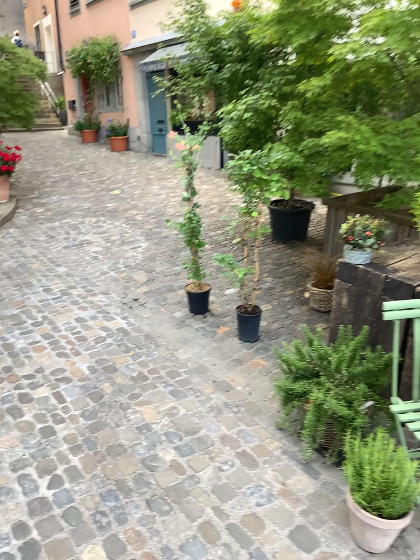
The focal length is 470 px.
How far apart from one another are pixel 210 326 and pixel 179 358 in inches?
20.3

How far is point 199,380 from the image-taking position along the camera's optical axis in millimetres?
2742

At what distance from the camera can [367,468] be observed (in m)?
1.65

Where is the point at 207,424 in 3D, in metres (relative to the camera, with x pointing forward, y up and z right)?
(2.35, -0.76, -0.01)

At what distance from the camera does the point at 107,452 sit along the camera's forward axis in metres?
2.13

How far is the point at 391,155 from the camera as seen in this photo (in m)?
2.60

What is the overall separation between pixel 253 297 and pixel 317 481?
201 centimetres

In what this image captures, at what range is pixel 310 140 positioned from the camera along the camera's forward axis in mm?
3295

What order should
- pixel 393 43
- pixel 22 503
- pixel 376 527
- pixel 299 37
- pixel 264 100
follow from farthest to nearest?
pixel 264 100, pixel 299 37, pixel 393 43, pixel 22 503, pixel 376 527

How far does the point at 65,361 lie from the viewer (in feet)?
9.45

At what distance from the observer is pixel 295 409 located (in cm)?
223

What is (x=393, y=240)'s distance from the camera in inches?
120

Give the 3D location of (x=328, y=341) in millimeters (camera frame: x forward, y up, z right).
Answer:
(2762, -400, 706)

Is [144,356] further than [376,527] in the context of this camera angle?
Yes

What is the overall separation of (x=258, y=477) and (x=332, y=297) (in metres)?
1.05

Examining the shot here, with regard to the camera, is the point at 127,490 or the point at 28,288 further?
the point at 28,288

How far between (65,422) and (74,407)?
0.42 feet

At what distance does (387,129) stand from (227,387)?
1756 millimetres

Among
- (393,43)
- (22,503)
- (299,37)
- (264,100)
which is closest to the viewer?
(22,503)

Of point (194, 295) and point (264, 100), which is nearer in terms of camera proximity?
point (194, 295)

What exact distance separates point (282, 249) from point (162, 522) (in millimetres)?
3567

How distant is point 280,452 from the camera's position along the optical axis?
7.09ft

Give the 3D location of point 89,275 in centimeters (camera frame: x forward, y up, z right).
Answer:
(434, -2, -111)
